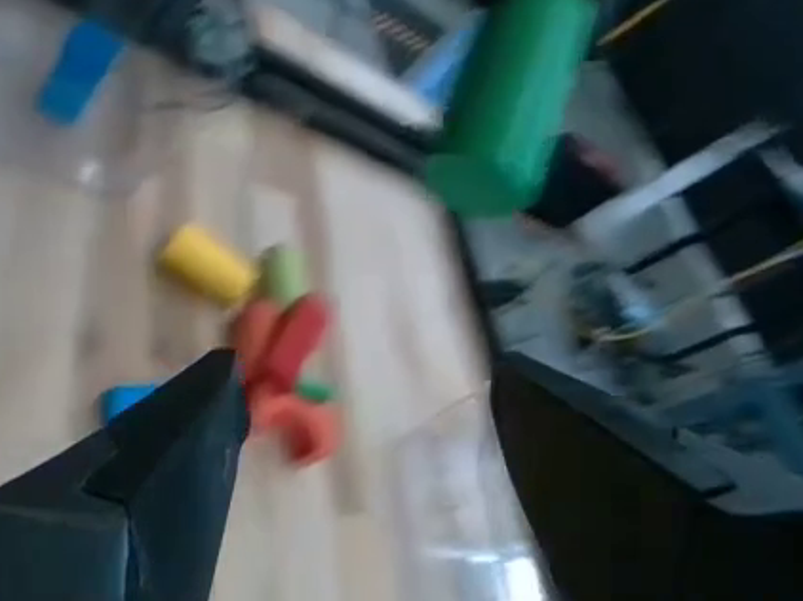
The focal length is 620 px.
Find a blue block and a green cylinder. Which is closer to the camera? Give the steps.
Blue block: pixel (92, 46), depth: about 39.4 cm
Green cylinder: pixel (486, 170), depth: about 14.7 cm
Depths: 14.7 < 39.4
Closer to the camera: green cylinder
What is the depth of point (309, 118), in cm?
61.8
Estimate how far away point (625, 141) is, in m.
3.469
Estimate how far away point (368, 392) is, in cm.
48.6
